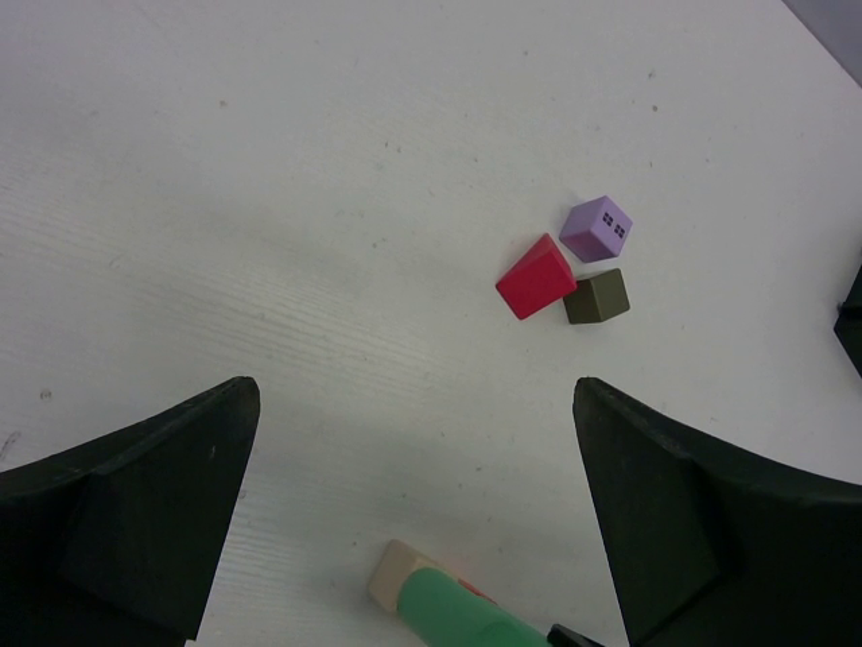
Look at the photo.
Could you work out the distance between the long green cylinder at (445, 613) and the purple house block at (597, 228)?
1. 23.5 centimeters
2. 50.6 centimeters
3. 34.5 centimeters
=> 1. 23.5 centimeters
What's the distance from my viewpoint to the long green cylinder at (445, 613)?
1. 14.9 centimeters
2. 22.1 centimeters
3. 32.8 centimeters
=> 2. 22.1 centimeters
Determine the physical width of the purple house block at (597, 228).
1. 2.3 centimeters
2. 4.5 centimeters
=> 2. 4.5 centimeters
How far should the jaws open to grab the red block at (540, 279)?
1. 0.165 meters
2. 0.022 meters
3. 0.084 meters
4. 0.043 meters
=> 4. 0.043 meters
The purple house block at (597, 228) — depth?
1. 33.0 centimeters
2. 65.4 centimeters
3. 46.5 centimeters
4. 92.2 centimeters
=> 1. 33.0 centimeters
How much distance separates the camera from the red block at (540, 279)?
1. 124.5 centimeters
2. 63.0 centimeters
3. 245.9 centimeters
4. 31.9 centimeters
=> 4. 31.9 centimeters
